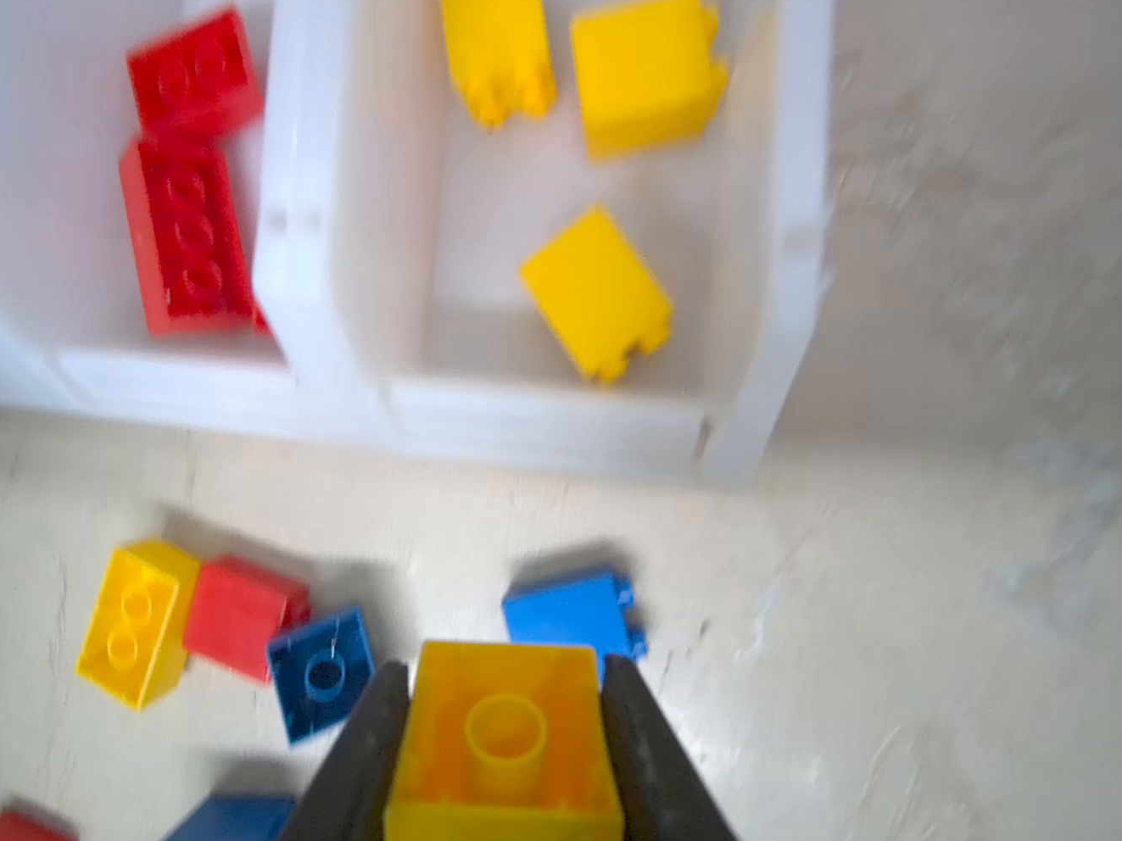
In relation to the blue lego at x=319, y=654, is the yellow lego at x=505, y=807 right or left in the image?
right

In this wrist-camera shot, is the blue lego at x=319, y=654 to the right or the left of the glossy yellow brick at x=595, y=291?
left

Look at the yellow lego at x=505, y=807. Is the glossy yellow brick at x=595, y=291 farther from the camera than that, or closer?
farther

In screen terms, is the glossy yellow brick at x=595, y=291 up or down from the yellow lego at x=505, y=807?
up

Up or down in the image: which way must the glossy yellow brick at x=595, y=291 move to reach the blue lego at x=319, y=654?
down

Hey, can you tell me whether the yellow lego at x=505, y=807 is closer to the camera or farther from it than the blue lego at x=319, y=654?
closer

